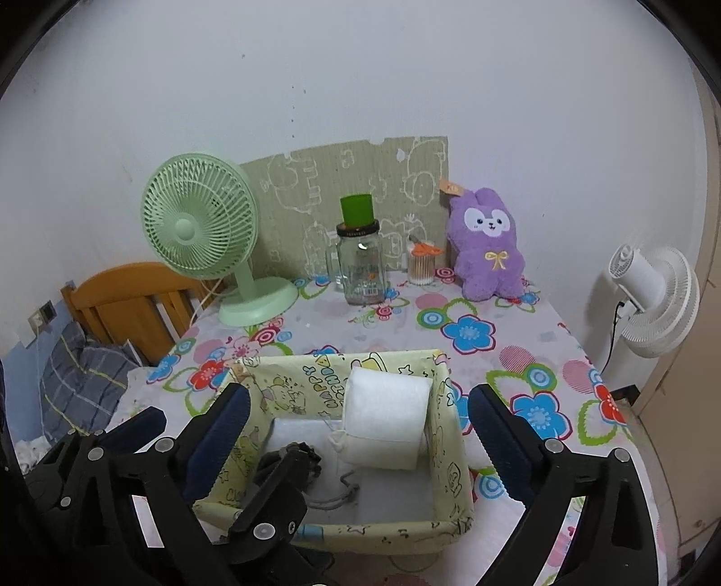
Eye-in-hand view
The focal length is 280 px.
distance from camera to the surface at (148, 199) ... 12.7 in.
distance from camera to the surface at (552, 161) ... 16.9 in.
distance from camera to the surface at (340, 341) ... 16.4 in.
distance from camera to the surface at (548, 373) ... 11.6 in.
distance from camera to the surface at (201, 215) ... 13.2 in.
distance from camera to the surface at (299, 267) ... 24.6 in.
